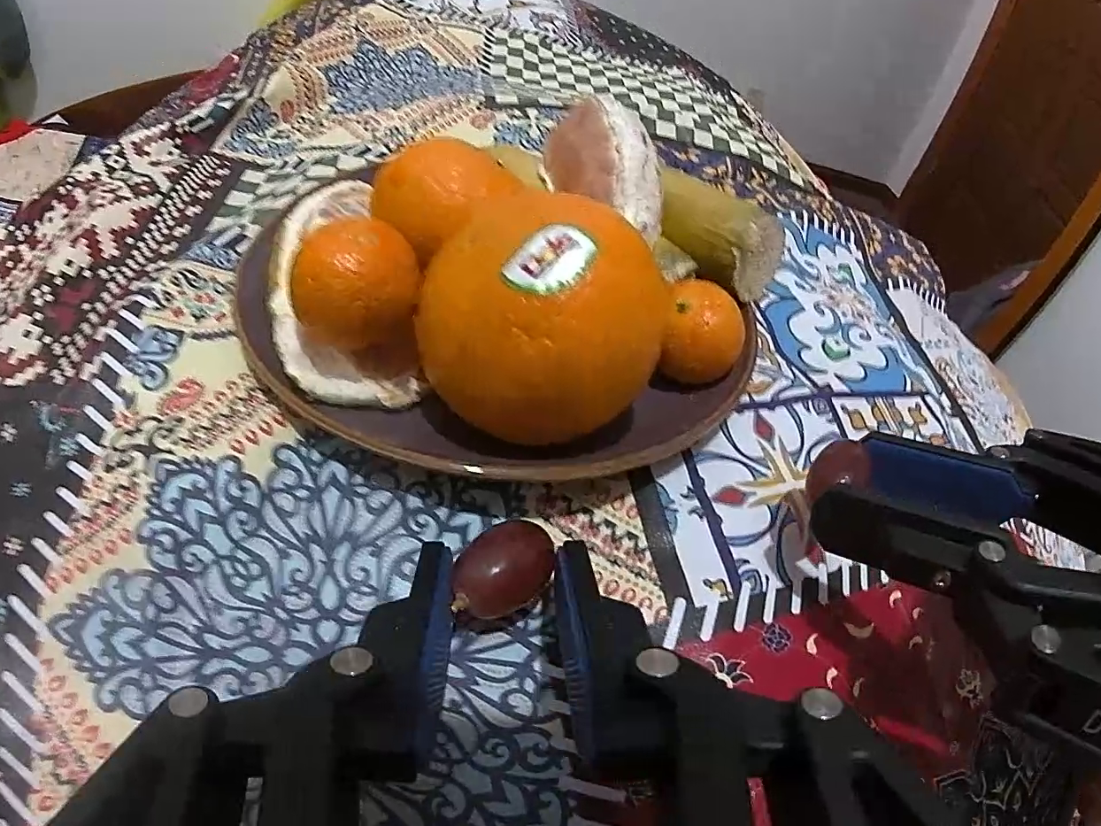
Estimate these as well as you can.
What's the grasp width for the large orange near x=542, y=307? Reply in plain English.
Answer:
About 2.3in.
Determine whether the mandarin near x=356, y=280 or the brown plate is closer to the camera. Reply in plain English.
Answer:
The mandarin, it seems.
